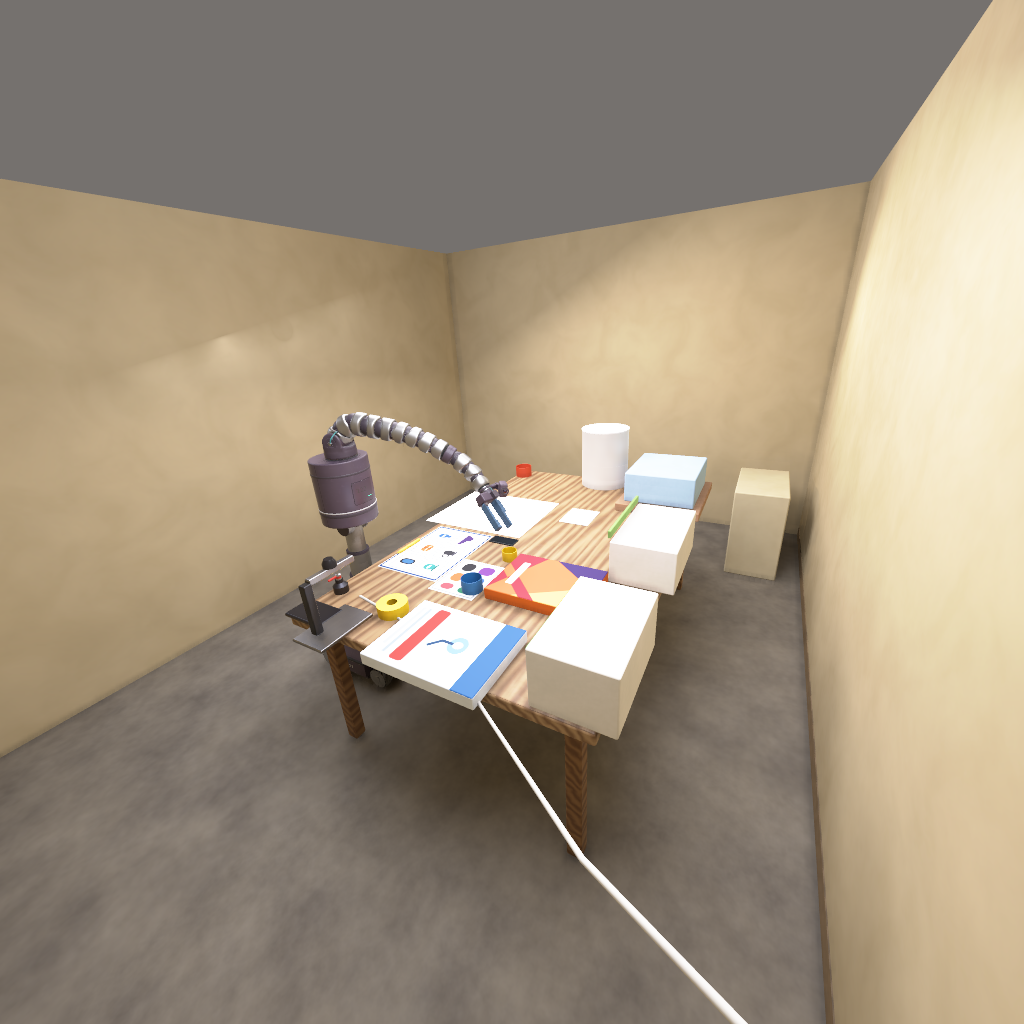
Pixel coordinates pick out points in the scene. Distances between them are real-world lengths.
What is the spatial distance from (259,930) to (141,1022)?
12.49 inches

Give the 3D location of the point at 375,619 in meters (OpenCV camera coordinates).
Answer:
(-0.561, 0.442, 1.816)

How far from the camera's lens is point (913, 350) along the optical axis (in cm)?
140.5

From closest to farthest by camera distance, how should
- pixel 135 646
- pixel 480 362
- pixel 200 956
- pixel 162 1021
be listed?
pixel 162 1021 < pixel 200 956 < pixel 135 646 < pixel 480 362

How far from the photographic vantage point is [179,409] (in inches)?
104.33

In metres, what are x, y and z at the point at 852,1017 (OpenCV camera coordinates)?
(0.812, 1.205, 1.053)

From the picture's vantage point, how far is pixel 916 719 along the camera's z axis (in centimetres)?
96.6

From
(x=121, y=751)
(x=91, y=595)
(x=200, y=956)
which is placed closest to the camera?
(x=200, y=956)

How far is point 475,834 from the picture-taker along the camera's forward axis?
172.1 centimetres

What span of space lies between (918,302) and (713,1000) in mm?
1894

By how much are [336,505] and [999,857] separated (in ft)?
7.46

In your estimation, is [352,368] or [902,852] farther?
[352,368]

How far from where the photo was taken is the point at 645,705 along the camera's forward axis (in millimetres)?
2246

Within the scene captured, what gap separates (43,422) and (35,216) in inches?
37.02

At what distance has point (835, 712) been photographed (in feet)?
5.41

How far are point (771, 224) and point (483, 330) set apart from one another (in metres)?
2.60

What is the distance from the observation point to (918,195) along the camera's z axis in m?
1.64

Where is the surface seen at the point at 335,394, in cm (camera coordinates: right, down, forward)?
(-143.3, -95.4, 358.6)

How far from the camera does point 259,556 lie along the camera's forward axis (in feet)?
10.55

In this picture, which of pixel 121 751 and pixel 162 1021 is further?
pixel 121 751

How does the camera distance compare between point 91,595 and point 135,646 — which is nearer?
point 91,595

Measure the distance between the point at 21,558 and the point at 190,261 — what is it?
5.989 feet

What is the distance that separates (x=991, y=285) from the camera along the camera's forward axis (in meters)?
0.94
